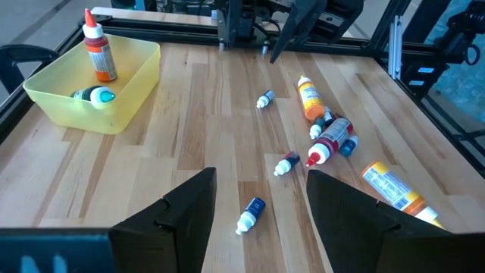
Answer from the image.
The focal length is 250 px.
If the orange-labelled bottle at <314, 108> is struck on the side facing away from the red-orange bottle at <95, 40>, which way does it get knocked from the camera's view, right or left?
left
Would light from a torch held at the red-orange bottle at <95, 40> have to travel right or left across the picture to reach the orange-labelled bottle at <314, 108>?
right
